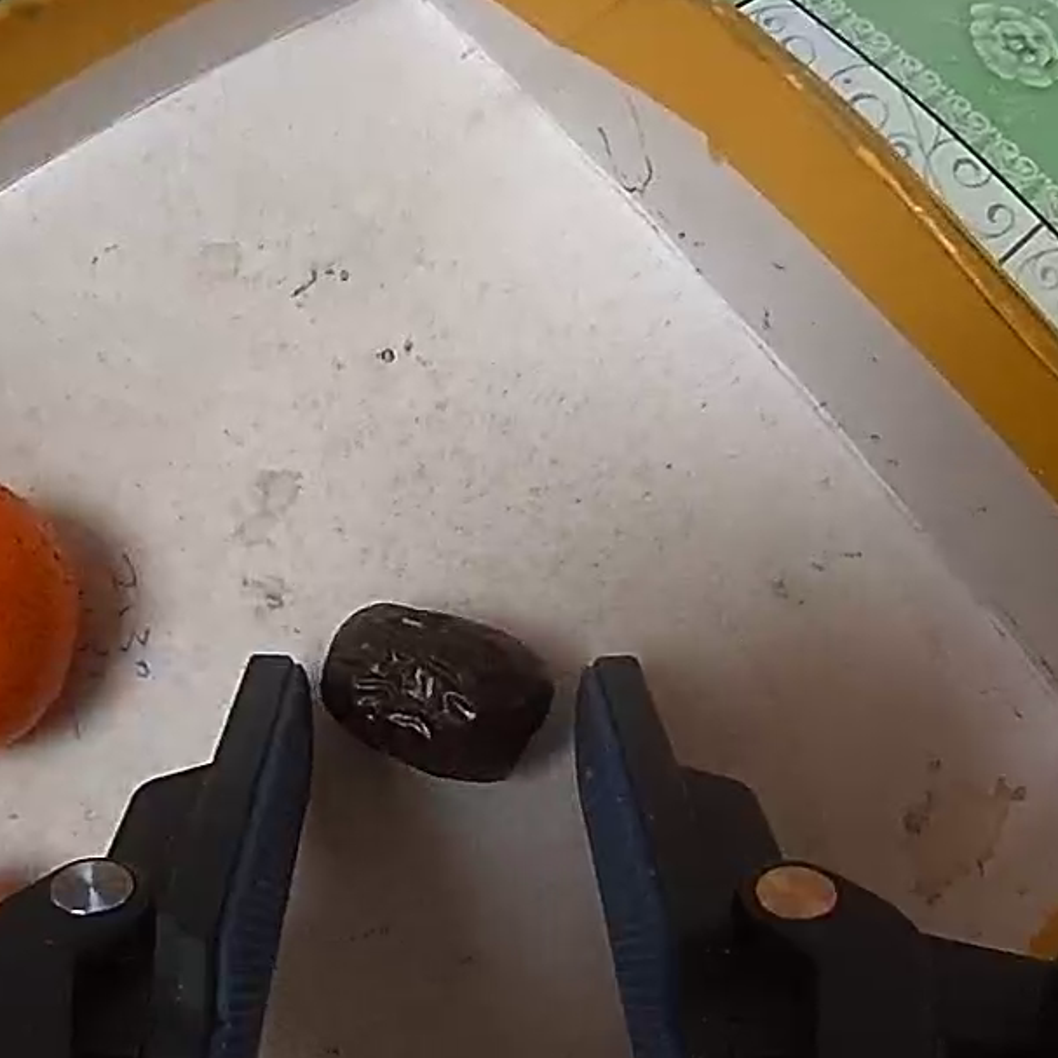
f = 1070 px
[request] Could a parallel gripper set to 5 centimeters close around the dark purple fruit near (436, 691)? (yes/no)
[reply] yes
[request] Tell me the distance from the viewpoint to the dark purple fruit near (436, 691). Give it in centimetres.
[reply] Measured from the camera, the dark purple fruit near (436, 691) is 11.6 centimeters away.
